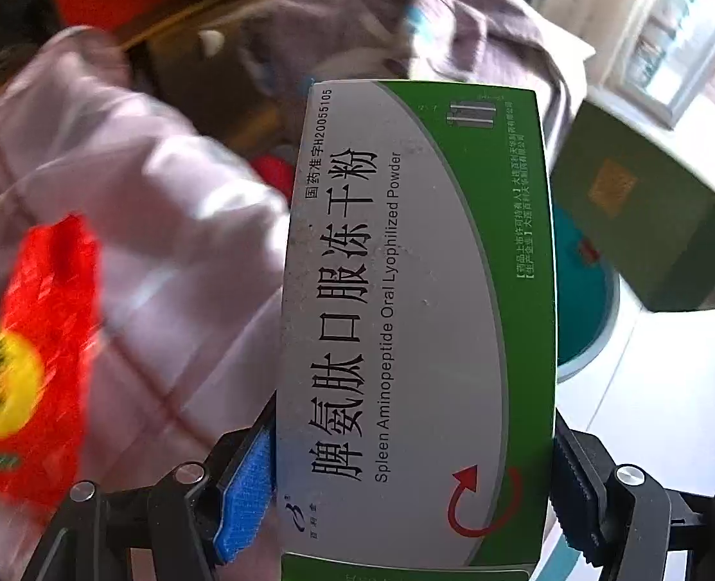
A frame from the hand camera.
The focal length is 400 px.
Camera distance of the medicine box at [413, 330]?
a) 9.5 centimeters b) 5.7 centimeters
a)
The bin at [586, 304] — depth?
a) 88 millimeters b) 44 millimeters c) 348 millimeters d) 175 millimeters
c)
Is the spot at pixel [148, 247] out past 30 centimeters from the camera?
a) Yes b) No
b)
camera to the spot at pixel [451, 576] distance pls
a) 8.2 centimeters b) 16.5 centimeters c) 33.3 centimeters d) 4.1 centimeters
a)
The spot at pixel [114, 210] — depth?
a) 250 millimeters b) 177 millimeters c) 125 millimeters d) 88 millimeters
a)
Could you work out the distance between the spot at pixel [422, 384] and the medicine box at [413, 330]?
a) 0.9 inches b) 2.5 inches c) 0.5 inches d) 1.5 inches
c)
